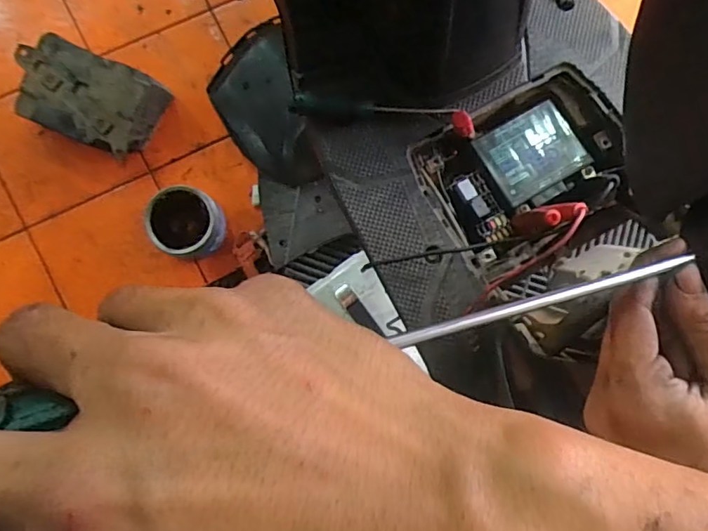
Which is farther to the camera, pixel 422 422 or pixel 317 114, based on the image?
pixel 317 114

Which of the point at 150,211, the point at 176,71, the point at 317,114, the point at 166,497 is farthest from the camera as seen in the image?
the point at 176,71

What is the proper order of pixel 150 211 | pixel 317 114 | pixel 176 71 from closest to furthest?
1. pixel 317 114
2. pixel 150 211
3. pixel 176 71

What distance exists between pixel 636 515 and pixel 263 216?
2.544 ft

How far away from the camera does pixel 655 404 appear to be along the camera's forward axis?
21.8 cm

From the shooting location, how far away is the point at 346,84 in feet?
1.829

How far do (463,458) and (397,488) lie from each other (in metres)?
0.017

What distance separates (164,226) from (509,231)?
0.500 m

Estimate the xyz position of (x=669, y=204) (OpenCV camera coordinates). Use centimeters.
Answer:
(16.3, -3.2, 26.4)

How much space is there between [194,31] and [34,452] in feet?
2.999

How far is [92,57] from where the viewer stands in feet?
2.765

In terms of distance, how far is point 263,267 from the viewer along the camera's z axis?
849 millimetres

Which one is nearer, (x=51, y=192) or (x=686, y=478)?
(x=686, y=478)

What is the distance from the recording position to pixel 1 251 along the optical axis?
2.990 ft

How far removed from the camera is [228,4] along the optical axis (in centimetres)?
91.8

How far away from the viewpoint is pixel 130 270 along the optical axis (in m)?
0.869

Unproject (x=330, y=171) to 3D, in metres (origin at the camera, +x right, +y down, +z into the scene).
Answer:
(-0.025, -0.102, 0.579)

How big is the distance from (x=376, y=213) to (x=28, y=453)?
0.471 metres

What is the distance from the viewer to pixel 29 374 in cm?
14.1

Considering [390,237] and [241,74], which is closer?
[390,237]

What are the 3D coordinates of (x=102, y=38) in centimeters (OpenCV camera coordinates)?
(-38.9, -35.3, 86.7)

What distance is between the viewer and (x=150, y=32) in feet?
2.900
